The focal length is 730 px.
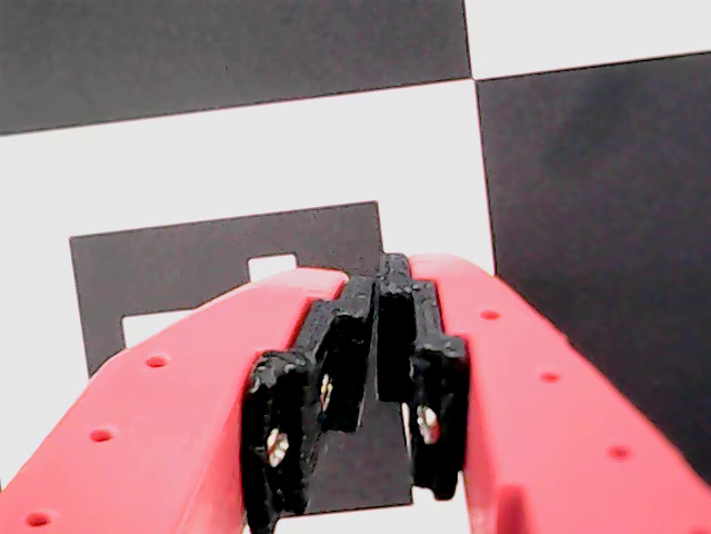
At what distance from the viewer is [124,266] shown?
8.9cm

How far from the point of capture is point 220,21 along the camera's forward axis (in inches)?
3.42

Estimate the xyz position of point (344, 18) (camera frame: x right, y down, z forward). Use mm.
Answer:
(-4, -29, 86)

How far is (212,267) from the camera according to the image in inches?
3.48

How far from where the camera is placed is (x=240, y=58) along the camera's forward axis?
0.087 meters

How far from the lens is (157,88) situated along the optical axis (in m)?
0.088

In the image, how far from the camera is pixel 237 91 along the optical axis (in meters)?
0.087

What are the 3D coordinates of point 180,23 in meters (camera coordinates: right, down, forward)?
(-0.024, -0.029, 0.087)

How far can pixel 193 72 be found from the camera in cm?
8.7

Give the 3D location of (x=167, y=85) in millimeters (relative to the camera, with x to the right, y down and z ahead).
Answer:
(-26, -22, 88)

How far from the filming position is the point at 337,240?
0.287ft

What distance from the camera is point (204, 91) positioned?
87mm
